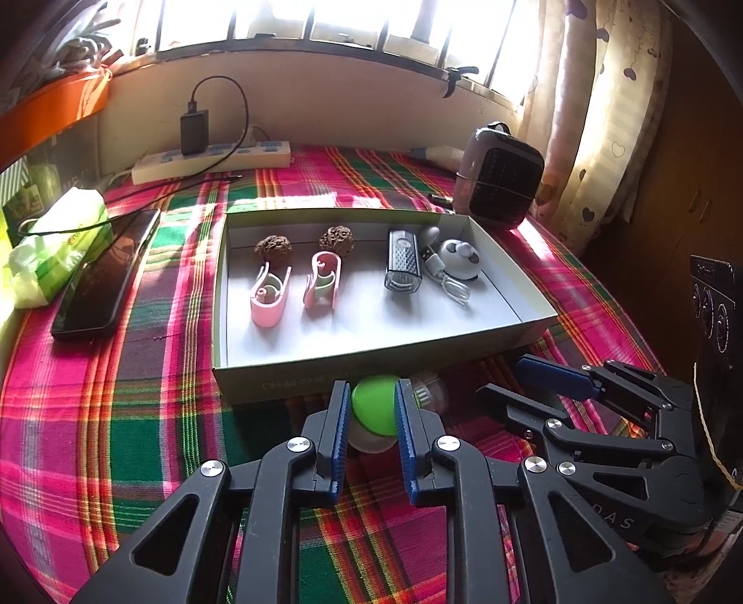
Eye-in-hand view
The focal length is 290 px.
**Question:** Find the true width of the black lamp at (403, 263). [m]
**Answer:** My estimate is 0.025 metres.

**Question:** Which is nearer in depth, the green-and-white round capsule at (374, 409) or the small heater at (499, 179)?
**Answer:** Closer: the green-and-white round capsule

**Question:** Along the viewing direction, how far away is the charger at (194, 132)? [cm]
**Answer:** It's 28.9 centimetres away.

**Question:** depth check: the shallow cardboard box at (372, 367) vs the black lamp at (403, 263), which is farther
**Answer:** It would be the black lamp.

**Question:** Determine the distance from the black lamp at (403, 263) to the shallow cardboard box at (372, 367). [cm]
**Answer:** I get 9.6 centimetres.

